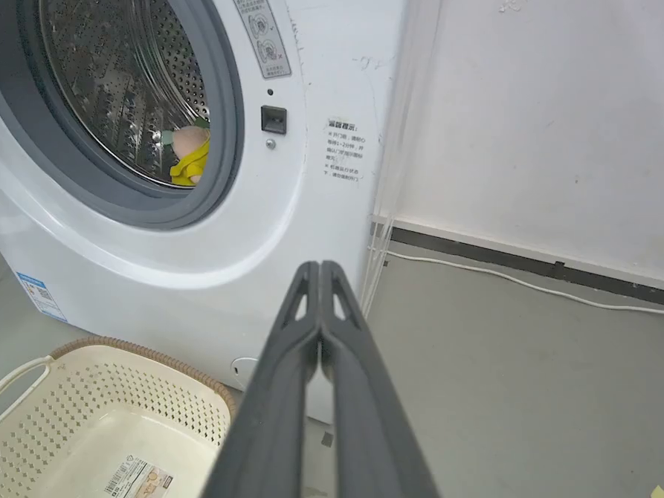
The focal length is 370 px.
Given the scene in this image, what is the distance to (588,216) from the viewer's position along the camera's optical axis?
79.2cm

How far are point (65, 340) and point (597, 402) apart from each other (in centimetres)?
99.7

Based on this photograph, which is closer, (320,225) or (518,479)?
(320,225)

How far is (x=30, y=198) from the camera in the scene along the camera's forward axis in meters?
0.484

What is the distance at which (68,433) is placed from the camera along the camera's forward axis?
20.32 inches

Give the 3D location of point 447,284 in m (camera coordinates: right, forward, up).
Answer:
(0.268, 0.869, -0.083)

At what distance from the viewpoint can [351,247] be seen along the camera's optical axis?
34.0cm

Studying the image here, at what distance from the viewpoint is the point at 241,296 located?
0.433 meters

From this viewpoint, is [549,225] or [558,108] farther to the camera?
[549,225]

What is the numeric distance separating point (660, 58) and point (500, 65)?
252mm

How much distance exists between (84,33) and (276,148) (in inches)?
15.62

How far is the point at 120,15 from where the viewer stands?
51.2cm

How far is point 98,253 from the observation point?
0.500 metres

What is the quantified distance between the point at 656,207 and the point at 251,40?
0.857 metres

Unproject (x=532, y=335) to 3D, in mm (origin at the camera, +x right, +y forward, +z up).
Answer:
(413, 767, -179)

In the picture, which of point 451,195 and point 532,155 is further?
point 451,195

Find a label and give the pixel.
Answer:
(138,487)

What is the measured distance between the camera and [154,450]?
0.529 m
